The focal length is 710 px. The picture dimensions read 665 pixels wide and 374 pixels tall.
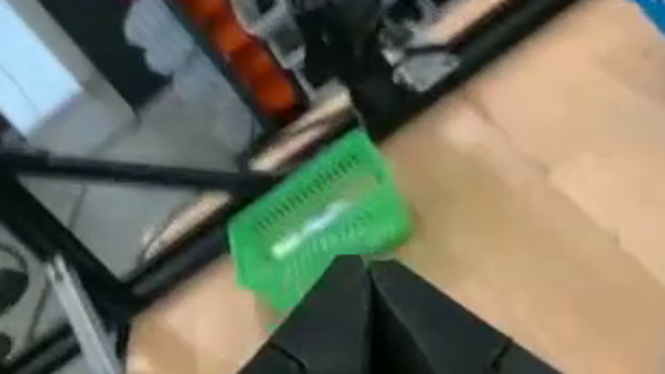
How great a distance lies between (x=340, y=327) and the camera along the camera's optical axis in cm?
8.0

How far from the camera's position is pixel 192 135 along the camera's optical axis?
11.512 feet

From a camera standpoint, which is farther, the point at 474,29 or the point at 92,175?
the point at 474,29

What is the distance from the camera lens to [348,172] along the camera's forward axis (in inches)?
25.70

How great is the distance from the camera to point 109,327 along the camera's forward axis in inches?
29.86

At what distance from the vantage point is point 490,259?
1.629ft

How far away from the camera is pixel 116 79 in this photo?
402.4 centimetres

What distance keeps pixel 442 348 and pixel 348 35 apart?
60.0cm

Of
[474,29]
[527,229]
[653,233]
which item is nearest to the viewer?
[653,233]

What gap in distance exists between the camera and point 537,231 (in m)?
0.489

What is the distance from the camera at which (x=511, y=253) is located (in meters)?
0.489

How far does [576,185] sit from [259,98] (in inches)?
96.48

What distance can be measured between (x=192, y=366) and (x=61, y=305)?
0.175 m

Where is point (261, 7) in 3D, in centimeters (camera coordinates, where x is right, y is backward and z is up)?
(-28.0, -272.5, 70.2)

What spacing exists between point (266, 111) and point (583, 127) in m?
2.418

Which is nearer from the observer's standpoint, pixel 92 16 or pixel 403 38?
pixel 403 38

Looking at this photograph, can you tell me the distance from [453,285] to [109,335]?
428mm

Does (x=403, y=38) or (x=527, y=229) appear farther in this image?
(x=403, y=38)

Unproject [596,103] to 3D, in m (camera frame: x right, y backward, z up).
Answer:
(0.205, -0.559, 0.066)

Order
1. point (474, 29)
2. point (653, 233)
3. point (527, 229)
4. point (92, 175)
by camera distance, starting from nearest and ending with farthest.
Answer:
1. point (653, 233)
2. point (527, 229)
3. point (92, 175)
4. point (474, 29)

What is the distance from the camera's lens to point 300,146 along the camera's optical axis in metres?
0.812

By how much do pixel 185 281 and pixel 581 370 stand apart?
1.537ft

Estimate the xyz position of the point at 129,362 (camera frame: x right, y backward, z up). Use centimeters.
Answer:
(-20.3, -69.6, -17.4)
